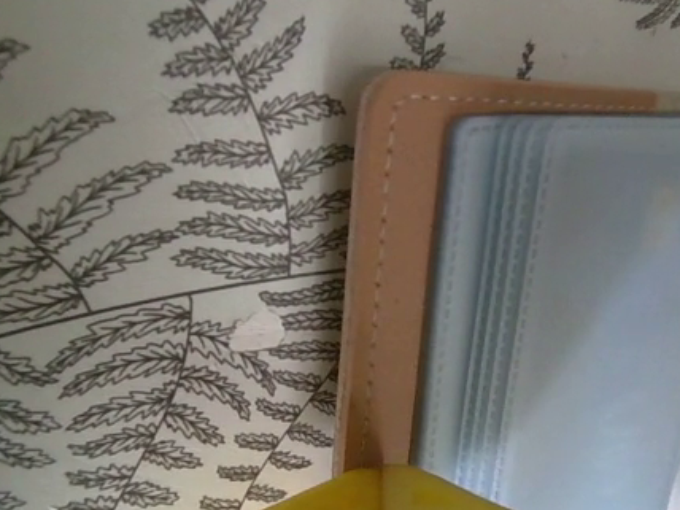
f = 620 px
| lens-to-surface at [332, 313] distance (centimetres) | 8.8 |
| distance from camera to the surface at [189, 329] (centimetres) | 7.8 |
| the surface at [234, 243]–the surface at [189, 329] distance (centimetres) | 1.2 |
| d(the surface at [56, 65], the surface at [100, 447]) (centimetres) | 4.4 |
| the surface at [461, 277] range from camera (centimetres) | 8.6 |
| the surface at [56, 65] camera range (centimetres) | 6.3 |
